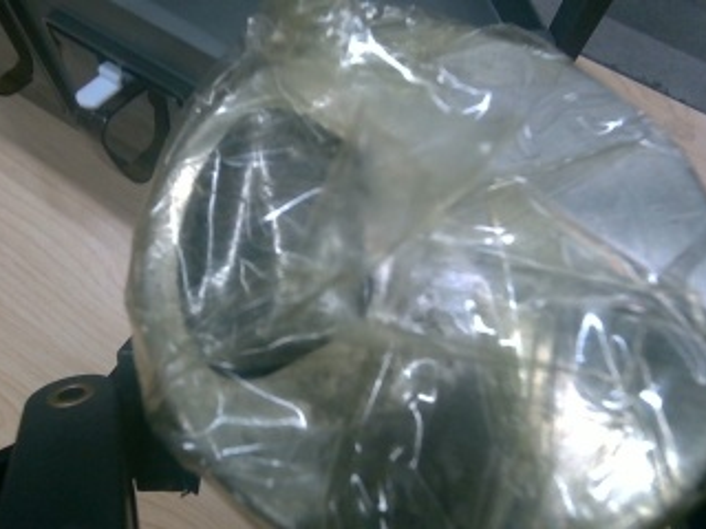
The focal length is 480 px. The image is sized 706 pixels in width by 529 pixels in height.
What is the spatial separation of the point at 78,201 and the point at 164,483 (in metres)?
0.269

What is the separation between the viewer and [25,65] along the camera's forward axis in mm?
257

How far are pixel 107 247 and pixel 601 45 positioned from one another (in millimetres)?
1644

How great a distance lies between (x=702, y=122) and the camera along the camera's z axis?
0.384 meters

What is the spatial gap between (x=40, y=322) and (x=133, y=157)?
0.103m

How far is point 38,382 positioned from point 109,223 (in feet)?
0.317

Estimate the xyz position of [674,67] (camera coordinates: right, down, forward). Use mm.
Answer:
(961, -593, 1461)

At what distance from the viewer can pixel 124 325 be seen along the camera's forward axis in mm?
253

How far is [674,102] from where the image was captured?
0.392 metres

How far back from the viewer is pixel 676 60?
4.848 ft

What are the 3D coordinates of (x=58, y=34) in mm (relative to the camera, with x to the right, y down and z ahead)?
(-129, -101, 204)

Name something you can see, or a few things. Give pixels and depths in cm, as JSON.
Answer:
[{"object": "tray rail", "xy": [122, 100], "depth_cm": 20.2}]

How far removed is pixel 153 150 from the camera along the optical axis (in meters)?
0.243

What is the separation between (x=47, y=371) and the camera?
9.33 inches

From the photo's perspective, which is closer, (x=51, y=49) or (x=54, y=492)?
(x=54, y=492)

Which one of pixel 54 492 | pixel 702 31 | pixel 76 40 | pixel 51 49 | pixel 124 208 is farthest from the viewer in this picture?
pixel 702 31

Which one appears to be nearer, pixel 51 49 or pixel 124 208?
pixel 51 49

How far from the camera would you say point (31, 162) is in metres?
0.296
